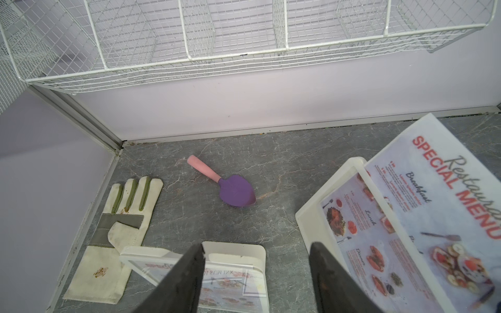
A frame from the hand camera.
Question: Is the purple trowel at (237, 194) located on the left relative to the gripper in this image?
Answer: Yes

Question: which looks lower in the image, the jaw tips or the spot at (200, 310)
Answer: The spot at (200, 310) is lower in the image.

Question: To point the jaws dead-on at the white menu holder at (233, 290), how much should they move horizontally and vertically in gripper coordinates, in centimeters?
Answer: In the gripper's own frame, pointing the fingers straight at the white menu holder at (233, 290) calls for a shift of 2.4cm to the left and 16.0cm down.

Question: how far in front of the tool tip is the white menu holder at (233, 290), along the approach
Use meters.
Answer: The white menu holder at (233, 290): 0.065m.

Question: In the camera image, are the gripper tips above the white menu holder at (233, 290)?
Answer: Yes.

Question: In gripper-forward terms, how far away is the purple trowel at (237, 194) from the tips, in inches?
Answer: 11.2in more.

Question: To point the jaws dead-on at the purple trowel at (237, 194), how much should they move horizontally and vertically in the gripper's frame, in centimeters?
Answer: To center the purple trowel at (237, 194) on the tool axis, the gripper moves 3.7cm to the left and 19.3cm down.

